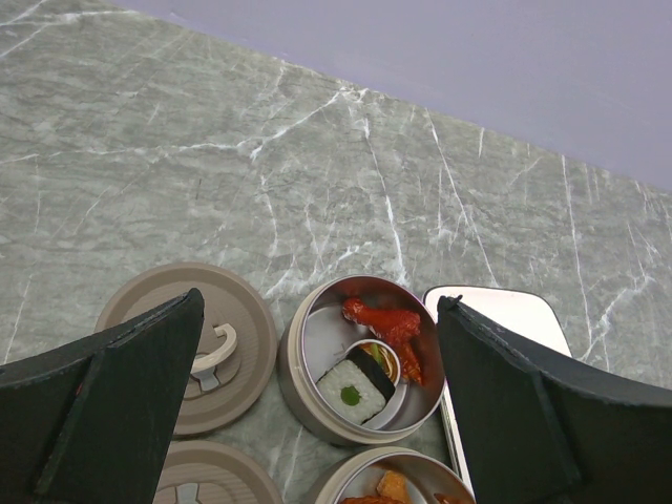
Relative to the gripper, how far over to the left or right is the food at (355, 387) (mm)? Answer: From here, 19 mm to the right.
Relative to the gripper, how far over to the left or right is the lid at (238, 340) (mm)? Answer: From here, 61 mm to the left.
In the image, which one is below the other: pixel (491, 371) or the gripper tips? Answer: Pixel (491, 371) appears below the gripper tips in the image.
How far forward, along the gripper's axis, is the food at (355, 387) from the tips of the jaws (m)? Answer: Around 0.022 m to go.
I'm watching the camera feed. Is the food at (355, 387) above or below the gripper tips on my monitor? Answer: In the frame, the food at (355, 387) is below the gripper tips.
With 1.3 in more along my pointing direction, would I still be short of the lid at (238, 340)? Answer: Yes
